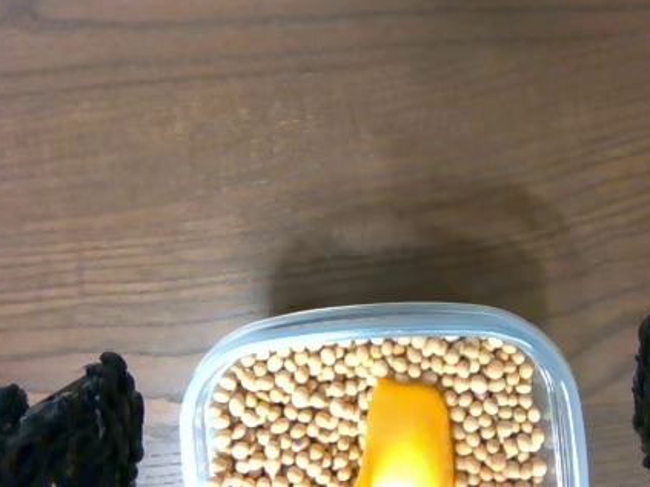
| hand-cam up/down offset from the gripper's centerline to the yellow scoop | 8.7 centimetres down. |
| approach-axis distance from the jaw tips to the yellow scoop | 6.6 centimetres. |
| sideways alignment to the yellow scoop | 1.5 centimetres to the right. |
